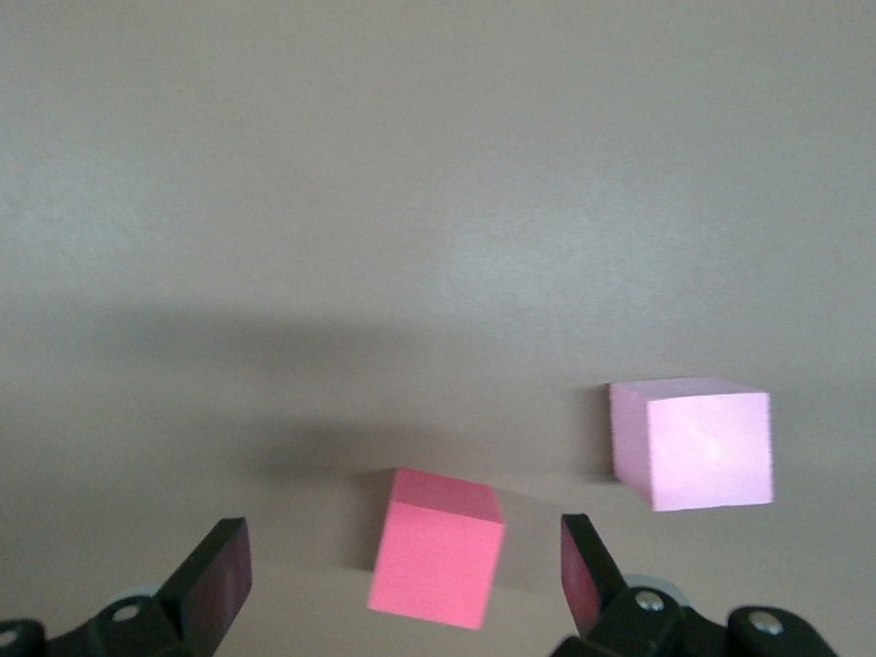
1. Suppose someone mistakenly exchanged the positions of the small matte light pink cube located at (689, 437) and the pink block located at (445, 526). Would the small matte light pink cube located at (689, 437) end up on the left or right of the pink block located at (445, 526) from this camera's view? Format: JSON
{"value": "left"}
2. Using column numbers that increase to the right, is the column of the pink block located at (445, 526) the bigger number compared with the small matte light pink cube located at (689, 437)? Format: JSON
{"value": "no"}
